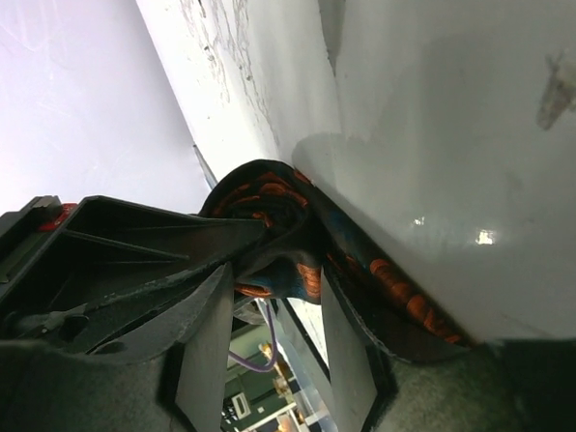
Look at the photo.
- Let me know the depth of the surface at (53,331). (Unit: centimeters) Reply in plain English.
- Measured from the camera, the surface at (53,331) is 11 centimeters away.
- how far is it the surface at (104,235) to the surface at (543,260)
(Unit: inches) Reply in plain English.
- The real-world distance between the surface at (104,235) and the surface at (543,260) is approximately 6 inches.
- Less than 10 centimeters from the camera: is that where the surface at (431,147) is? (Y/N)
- Y
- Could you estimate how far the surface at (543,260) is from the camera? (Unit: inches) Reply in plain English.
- The surface at (543,260) lies at roughly 2 inches from the camera.
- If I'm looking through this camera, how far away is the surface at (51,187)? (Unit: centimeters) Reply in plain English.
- The camera sees the surface at (51,187) at a depth of 69 centimeters.
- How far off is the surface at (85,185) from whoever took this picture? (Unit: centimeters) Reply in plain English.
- Along the camera's viewing axis, the surface at (85,185) is 72 centimeters out.
